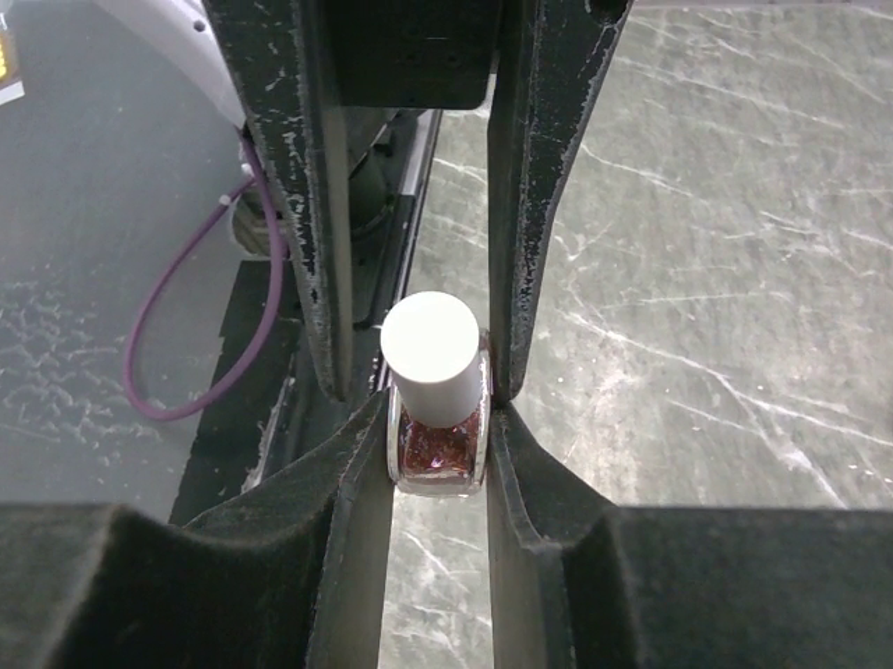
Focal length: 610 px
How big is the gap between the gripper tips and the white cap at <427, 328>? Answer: That's about 56 mm.
